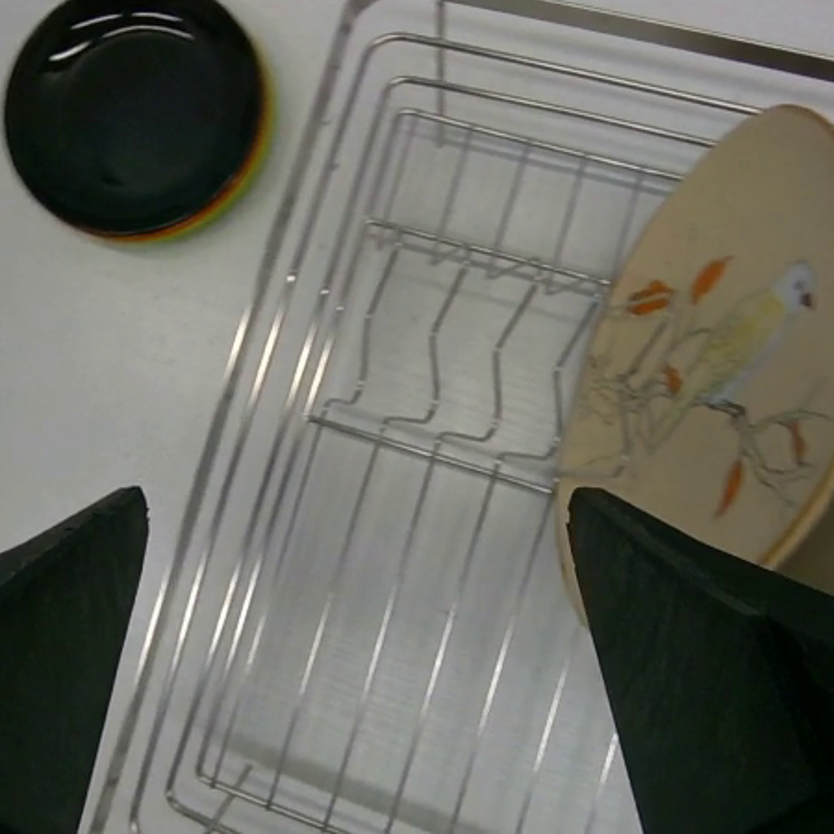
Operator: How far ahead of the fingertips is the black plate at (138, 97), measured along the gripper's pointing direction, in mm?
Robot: 322mm
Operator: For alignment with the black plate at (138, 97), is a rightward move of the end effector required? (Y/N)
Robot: N
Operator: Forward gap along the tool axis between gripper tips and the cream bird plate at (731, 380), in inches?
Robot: 3.7in
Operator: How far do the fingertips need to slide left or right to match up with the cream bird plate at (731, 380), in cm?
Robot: right by 13.5cm
